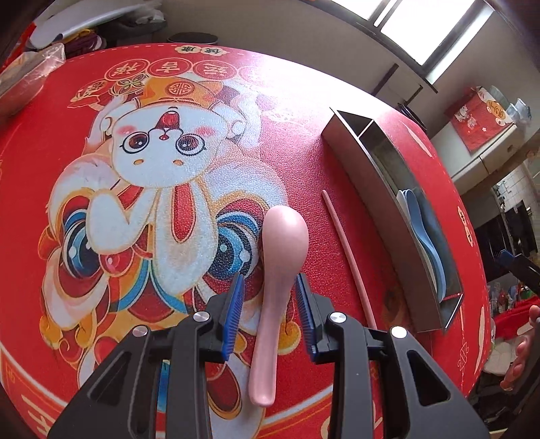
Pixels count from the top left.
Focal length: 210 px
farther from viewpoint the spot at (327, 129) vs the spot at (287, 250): the spot at (327, 129)
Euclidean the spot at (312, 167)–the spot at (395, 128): 35 cm
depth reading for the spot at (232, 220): 15 cm
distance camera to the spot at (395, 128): 38 cm
